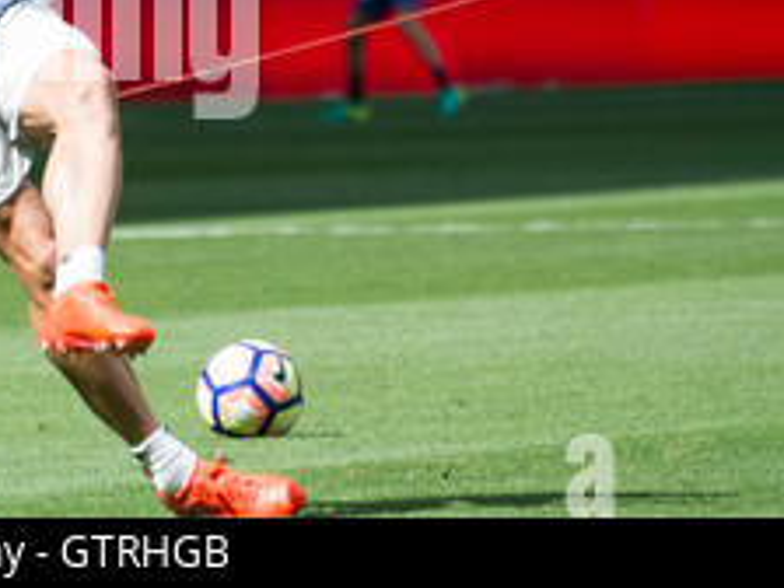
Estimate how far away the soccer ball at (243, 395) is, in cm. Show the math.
Edges: (195, 389), (304, 389)
Real size: about 32.3 cm
Apparent size = 304 - 195 = 109 px
Focal length: about 2810 px
Depth = focal length * real size / apparent size = 2810 * 32.3 / 109 = 832.7 cm
